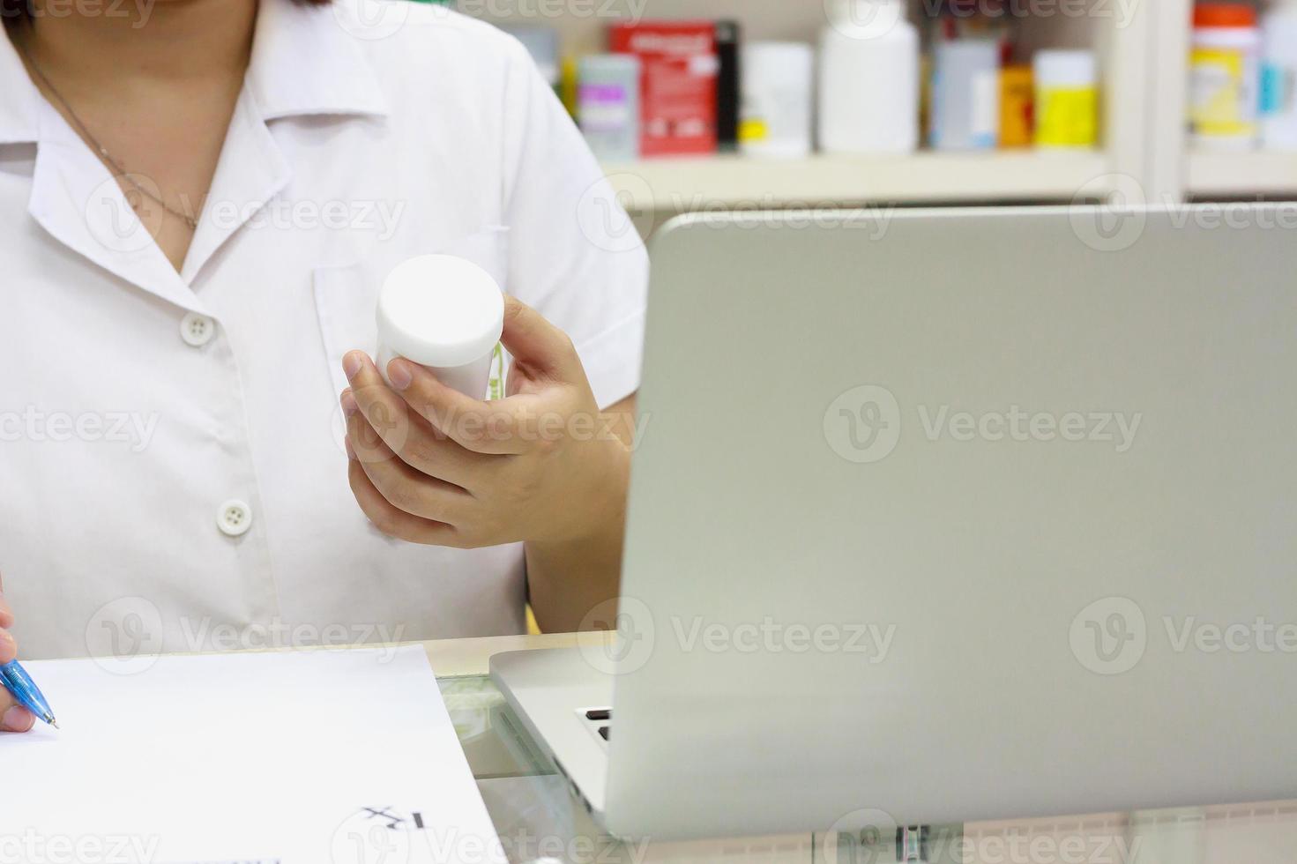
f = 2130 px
- depth at the white pill bottle near column 441, row 321 (meters): 0.721
- line length the red medicine box near column 674, row 83 to the white pill bottle near column 441, row 321 (meters): 0.910
- the red medicine box near column 674, row 83 depth (meters): 1.599
- camera depth of the gold necklace chain near column 101, row 147 (meters): 0.985
- depth reading for the surface at column 141, row 155 (meters): 0.987
